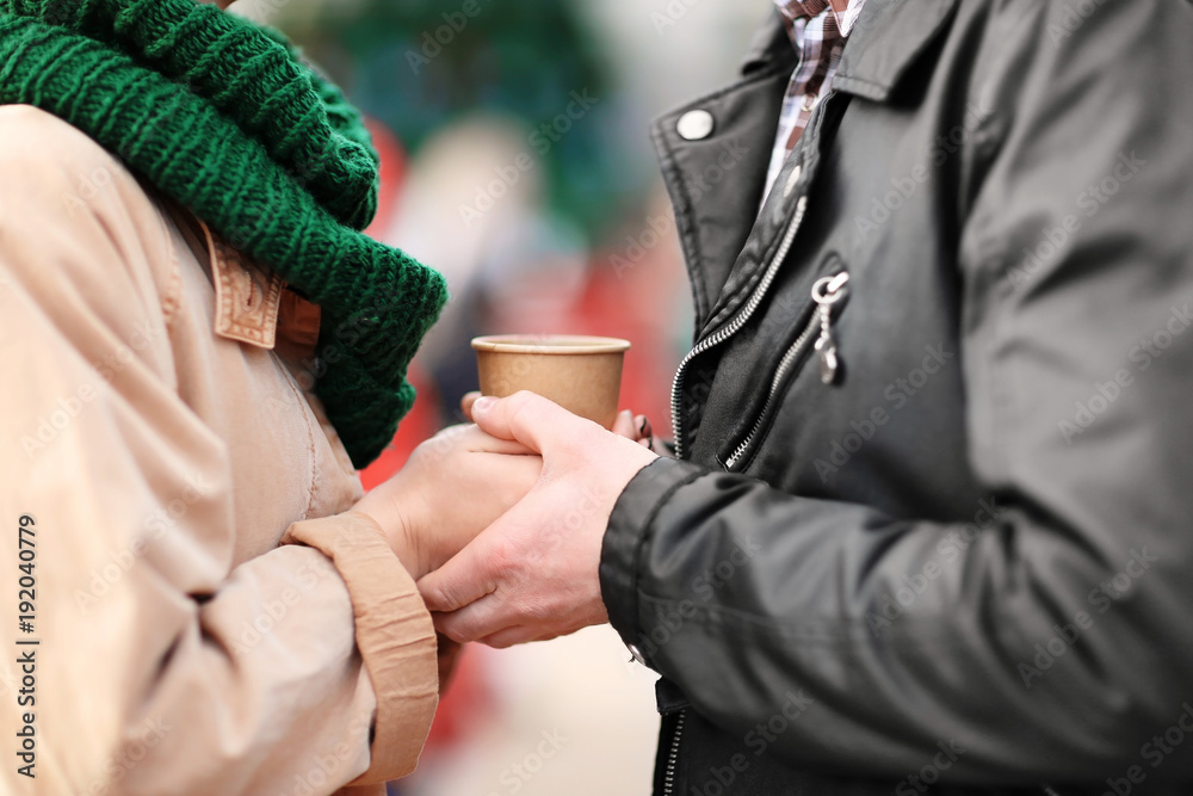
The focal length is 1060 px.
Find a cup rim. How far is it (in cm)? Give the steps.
Location: (549, 344)
Opposite edges: (473, 343), (629, 345)
Apparent size = sqrt((629 - 473)^2 + (345 - 343)^2) = 156 px
Real size ≈ 8.6 cm
Depth = focal length * real size / apparent size = 1060 * 8.6 / 156 = 58.4 cm
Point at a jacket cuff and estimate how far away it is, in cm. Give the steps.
Location: (384, 636)
Opposite edges: (348, 512), (418, 763)
Apparent size = sqrt((418 - 348)^2 + (763 - 512)^2) = 261 px
Real size ≈ 11.7 cm
Depth = focal length * real size / apparent size = 1060 * 11.7 / 261 = 47.5 cm
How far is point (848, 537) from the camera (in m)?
0.437
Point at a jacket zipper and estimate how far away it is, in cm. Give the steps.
Location: (734, 322)
Opposite edges: (677, 456), (805, 196)
Apparent size = sqrt((805 - 677)^2 + (456 - 196)^2) = 290 px
Real size ≈ 13.9 cm
Depth = focal length * real size / apparent size = 1060 * 13.9 / 290 = 50.8 cm
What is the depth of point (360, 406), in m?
0.561
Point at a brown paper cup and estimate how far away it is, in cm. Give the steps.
Location: (555, 370)
Opposite edges: (476, 356), (620, 382)
Apparent size = sqrt((620 - 476)^2 + (382 - 356)^2) = 146 px
Real size ≈ 7.8 cm
Depth = focal length * real size / apparent size = 1060 * 7.8 / 146 = 56.6 cm
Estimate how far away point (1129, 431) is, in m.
0.383
